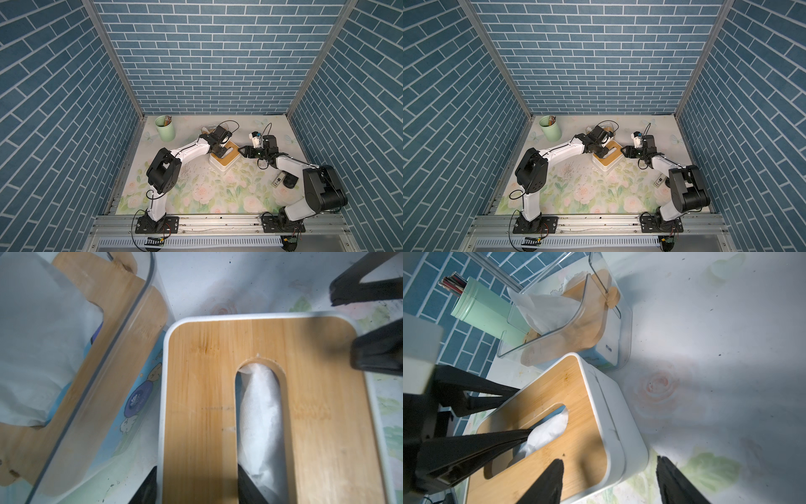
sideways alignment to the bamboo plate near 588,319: Left 2.2 cm
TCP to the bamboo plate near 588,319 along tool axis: 11.0 cm
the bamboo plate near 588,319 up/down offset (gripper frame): Up 7.6 cm
